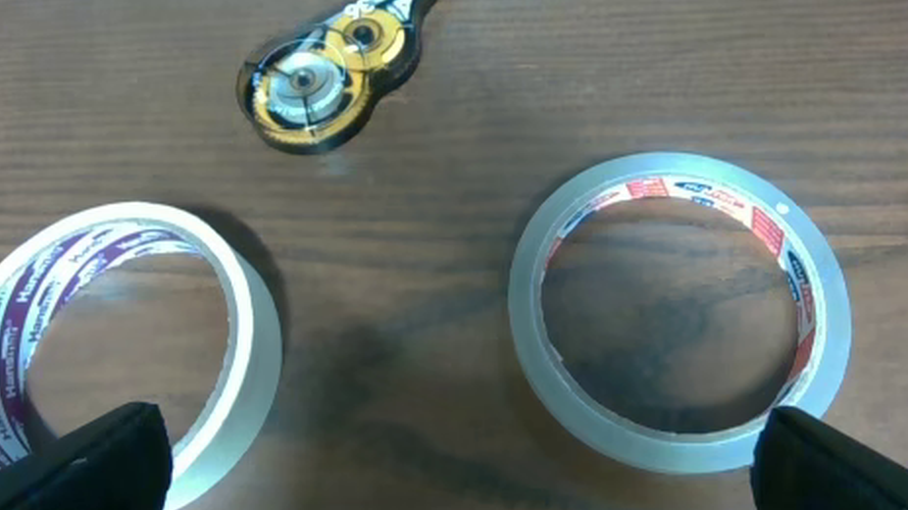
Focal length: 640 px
**Approach-axis distance from fingertips to the white tape roll located at (x=108, y=234), please. [cm] Return JSON.**
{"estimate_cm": 10.5}

**How far left or right of the fingertips is the white tape roll located at (x=108, y=234)? [cm] Return JSON. Use signs: + is left.**
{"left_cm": 10.9}

